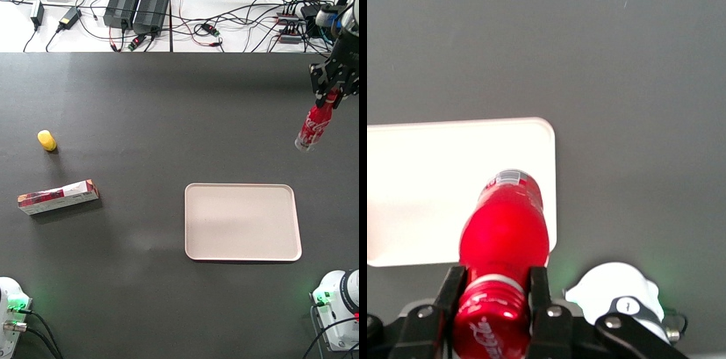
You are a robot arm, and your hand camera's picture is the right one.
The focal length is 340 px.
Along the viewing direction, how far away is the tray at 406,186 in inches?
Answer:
23.4
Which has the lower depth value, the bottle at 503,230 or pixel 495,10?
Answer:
bottle at 503,230
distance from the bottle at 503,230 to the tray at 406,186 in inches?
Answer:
19.2
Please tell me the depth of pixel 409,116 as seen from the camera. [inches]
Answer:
22.0
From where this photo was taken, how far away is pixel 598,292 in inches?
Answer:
26.0
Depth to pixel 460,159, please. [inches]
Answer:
23.3
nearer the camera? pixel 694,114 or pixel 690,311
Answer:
pixel 694,114
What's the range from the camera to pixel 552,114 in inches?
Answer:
23.1
